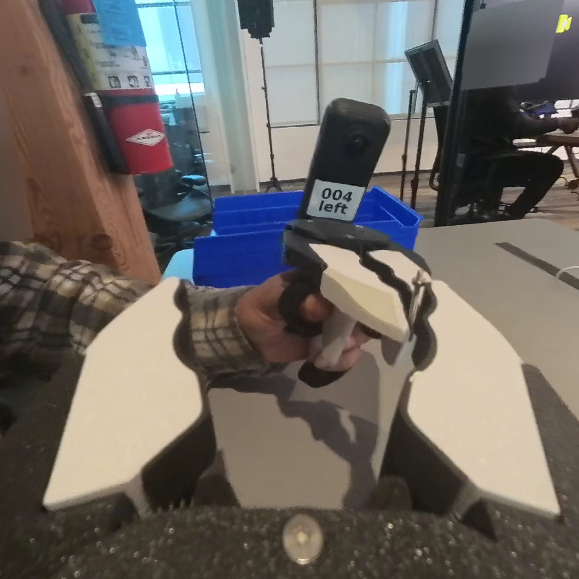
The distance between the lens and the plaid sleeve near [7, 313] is 33.5 cm.
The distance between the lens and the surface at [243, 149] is 448.1 cm.
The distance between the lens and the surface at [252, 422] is 28.8 cm.
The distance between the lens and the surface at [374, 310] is 15.1 cm.
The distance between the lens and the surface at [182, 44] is 403.3 cm.
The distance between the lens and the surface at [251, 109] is 448.6 cm.
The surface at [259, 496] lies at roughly 23.0 cm from the camera.
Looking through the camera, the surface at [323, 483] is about 23.4 cm away.
